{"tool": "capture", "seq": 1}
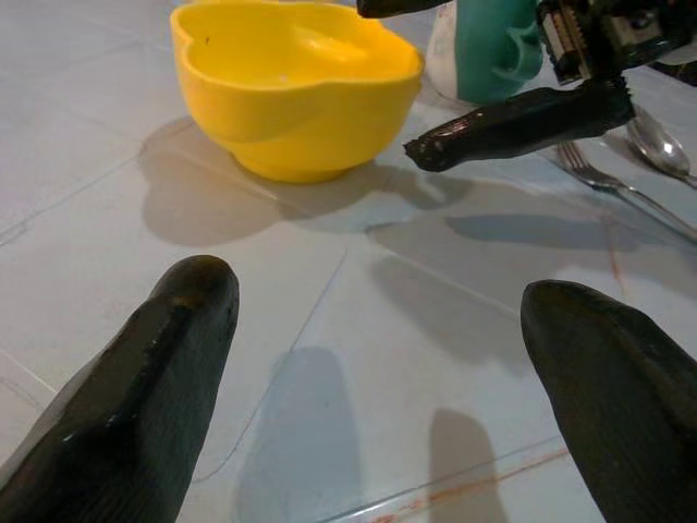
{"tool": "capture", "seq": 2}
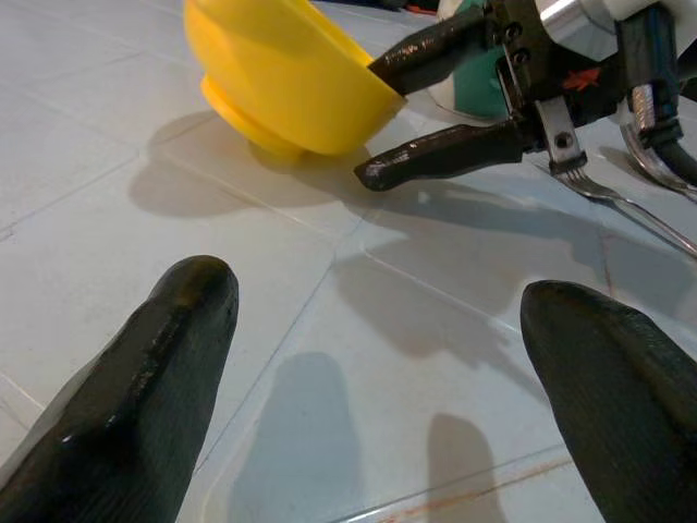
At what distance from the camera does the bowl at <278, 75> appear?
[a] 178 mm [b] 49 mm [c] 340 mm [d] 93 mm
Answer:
[a]
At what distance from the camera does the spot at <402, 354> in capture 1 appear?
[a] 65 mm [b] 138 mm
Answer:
[b]
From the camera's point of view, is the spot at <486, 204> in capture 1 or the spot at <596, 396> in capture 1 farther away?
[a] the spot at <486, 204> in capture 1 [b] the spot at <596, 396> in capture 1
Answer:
[a]
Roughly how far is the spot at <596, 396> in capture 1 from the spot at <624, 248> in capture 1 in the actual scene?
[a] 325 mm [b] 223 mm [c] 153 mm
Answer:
[c]
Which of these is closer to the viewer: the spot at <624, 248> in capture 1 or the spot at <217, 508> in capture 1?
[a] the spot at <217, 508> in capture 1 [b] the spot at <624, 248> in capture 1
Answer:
[a]
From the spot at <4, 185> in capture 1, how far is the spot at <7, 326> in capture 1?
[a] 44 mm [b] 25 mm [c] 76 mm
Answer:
[c]
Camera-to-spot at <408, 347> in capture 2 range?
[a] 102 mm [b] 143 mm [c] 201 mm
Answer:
[b]
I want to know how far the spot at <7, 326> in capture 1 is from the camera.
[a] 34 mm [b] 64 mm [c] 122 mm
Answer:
[c]
